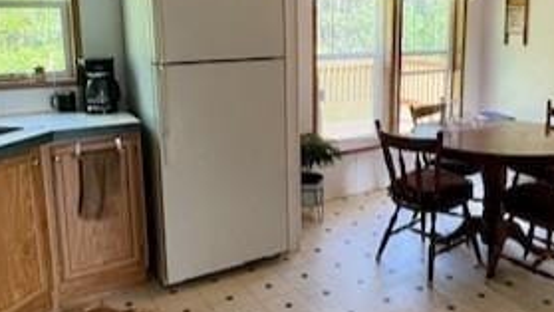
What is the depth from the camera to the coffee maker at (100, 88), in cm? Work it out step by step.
Edge pixels: (99, 57), (99, 113)
True size parallel to the image plane ≈ 33.4 cm
Size in pixels = 113 − 57 = 56 px
Focal length ≈ 500 px
Depth = focal length × true size / size in pixels = 500 × 33.4 / 56 = 298.2 cm
